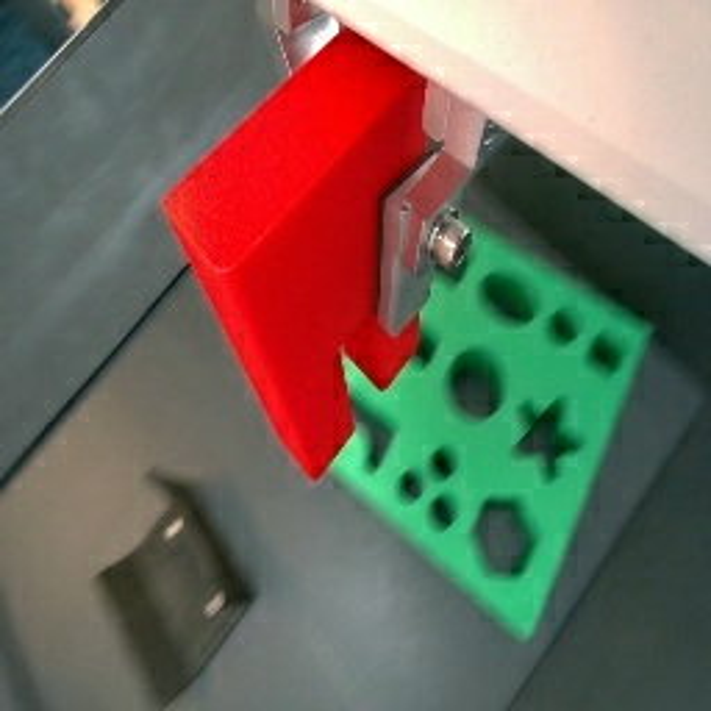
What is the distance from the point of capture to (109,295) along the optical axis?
51.4cm

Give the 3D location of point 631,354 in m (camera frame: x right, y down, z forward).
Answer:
(0.253, -0.001, 0.382)

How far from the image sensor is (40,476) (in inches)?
19.89

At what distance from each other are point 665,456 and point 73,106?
2.185ft

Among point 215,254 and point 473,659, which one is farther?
point 473,659

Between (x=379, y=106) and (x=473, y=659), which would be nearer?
(x=379, y=106)

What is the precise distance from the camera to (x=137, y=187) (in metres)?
0.509

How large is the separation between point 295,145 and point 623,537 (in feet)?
1.371

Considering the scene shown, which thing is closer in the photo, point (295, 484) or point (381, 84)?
point (381, 84)

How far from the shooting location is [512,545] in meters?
0.401

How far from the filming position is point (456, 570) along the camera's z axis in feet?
1.183

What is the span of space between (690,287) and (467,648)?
309mm

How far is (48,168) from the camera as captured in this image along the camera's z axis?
1.562ft

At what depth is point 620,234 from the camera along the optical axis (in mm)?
403

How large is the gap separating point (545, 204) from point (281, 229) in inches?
16.97

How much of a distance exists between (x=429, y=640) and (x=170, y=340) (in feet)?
1.244

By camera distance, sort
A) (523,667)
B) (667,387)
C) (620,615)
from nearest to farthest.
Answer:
(620,615), (523,667), (667,387)

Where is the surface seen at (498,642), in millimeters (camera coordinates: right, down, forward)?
(135, 193, 385)

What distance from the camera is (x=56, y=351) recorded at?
504mm

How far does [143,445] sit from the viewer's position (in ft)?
1.619

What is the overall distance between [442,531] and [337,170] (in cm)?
31.9

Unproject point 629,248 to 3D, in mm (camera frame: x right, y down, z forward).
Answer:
(265, -75, 404)

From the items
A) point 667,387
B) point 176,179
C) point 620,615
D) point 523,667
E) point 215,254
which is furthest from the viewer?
point 176,179
